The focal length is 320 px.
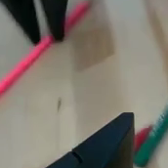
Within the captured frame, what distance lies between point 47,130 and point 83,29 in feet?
0.35

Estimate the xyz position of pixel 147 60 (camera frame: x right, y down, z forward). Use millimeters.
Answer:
(50, -19, 242)

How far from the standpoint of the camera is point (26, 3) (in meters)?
0.33

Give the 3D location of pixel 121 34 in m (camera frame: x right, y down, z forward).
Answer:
(0.033, -0.043, 0.276)

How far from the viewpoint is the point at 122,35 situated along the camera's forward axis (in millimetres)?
275

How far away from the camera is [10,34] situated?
0.38 meters

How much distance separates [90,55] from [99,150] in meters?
0.21

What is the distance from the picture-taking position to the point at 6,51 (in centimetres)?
35.8

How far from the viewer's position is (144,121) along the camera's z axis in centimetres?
21.1

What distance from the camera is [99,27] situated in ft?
0.98

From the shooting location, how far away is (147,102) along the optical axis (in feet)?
0.72

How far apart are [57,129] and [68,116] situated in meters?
0.01

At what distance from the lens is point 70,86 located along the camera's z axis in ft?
0.89

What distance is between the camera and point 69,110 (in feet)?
0.84

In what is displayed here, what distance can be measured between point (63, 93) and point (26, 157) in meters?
0.06

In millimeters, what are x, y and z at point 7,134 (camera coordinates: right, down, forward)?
(-60, 41, 277)

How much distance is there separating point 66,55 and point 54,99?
0.05 m
